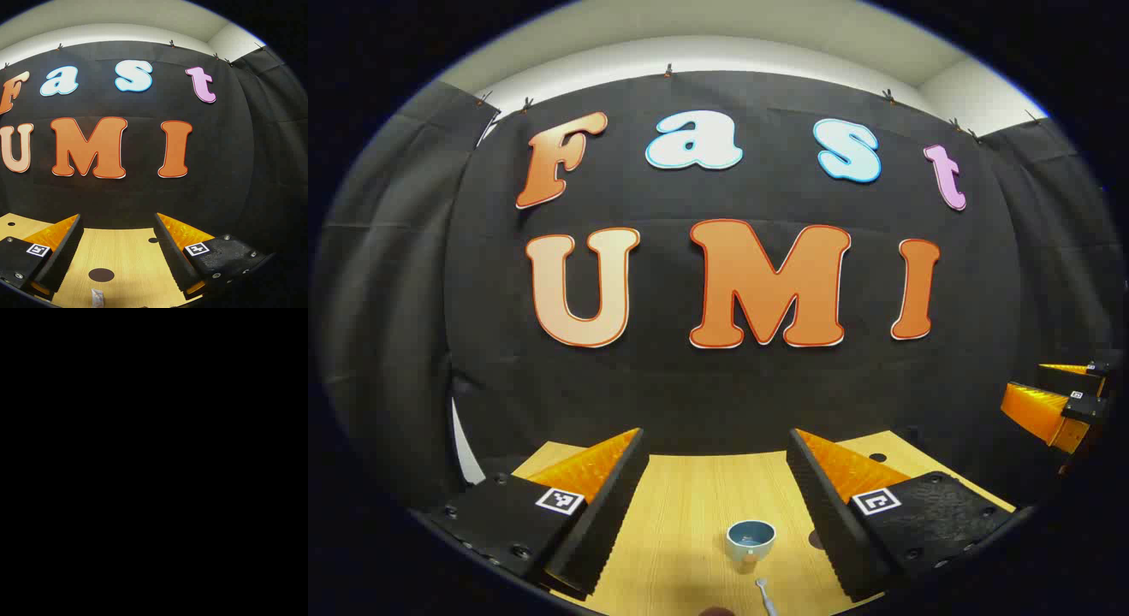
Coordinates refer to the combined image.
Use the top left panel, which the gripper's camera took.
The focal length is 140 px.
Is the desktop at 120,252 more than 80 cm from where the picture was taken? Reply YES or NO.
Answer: NO
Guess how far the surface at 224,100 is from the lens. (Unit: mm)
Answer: It's roughly 741 mm from the lens.
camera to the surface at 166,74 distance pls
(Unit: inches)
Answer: Maybe 25.6 in.
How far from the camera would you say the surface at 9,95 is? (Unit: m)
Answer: Somewhere near 0.395 m.
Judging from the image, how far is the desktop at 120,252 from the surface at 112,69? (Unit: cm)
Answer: Just about 101.1 cm.
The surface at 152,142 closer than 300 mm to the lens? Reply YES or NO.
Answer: NO
